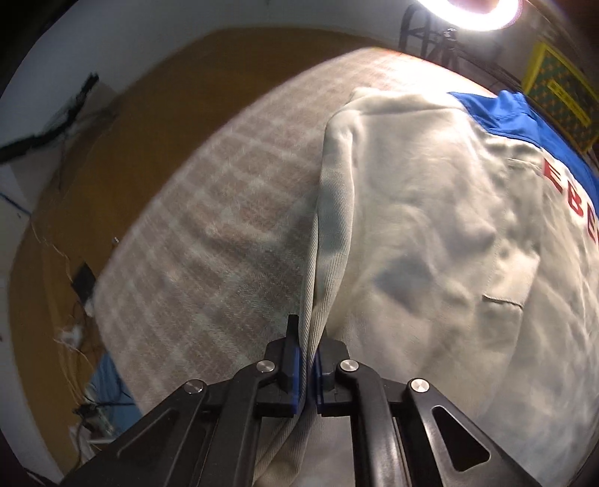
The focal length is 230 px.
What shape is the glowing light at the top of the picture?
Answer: Rounded, like a ring
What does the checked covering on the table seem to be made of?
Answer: Woven fabric
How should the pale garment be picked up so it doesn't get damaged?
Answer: Grip it gently by a thick folded edge and lift slowly so the fabric doesn't stretch or snag.
Give me the depth of the pink-and-white checked woollen blanket near (225,225). Give it in cm.
Answer: 18.0cm.
Looking at this photo, is point (178,320) farther from the camera than point (172,195)? (Y/N)
Answer: N
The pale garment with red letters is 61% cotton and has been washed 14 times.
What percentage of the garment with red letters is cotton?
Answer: The garment is 61% cotton.
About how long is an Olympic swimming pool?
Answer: An Olympic swimming pool is 50 metres long.
Along the viewing direction, how far away is the cream-white cotton jacket near (431,232)? Give it in cm.
Answer: Looks like 12.7cm.
